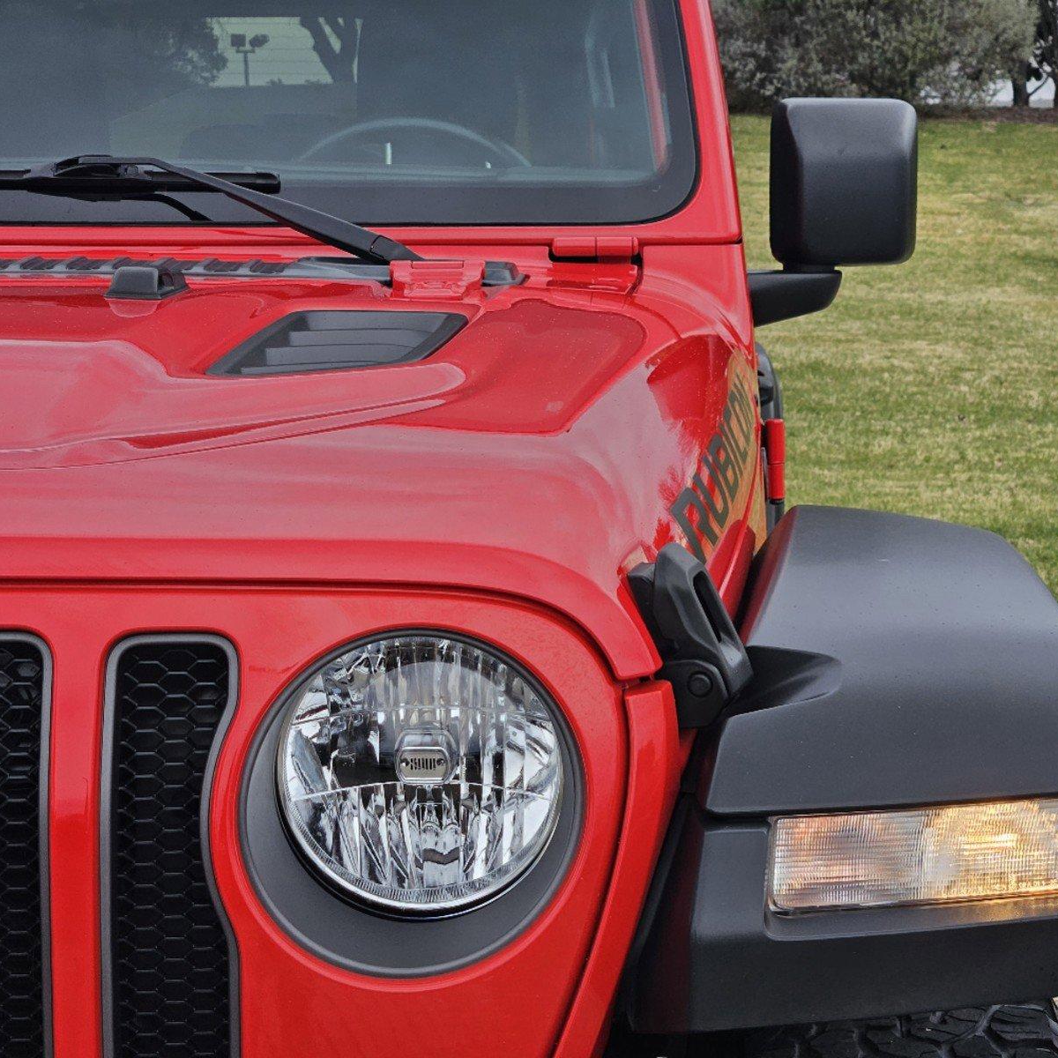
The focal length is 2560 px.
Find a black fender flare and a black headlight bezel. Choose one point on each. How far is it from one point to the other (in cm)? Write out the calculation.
Black fender flare: at (878, 735), depth ≈ 173.3 cm
Black headlight bezel: at (377, 924), depth ≈ 161.5 cm
Gap across the image ≈ 34.4 cm
Depth gap = 173.3 − 161.5 = 11.8 cm
Total distance = √(gap across the image² + depth gap²) = √(34.4² + 11.8²) = 36.4 cm
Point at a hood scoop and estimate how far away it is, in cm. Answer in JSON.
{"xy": [339, 343], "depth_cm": 203.1}
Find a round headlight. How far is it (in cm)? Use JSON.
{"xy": [420, 773], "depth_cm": 162.2}
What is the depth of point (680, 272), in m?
2.60
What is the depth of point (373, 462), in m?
1.69
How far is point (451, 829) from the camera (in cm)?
163.2
